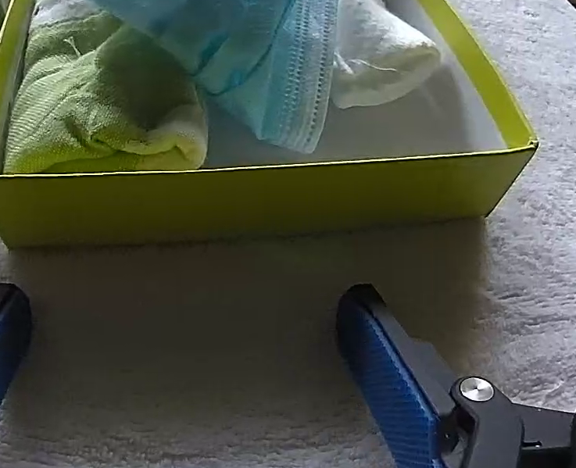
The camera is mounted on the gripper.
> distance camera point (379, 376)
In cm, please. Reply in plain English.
10.0 centimetres or so.
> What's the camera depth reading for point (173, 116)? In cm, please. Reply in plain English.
Estimated at 11.0 centimetres.
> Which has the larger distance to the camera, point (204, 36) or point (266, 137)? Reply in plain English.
I think point (266, 137).
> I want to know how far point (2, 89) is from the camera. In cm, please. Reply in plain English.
Depth: 10.9 centimetres.
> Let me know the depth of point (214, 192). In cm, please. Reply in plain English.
Approximately 10.6 centimetres.
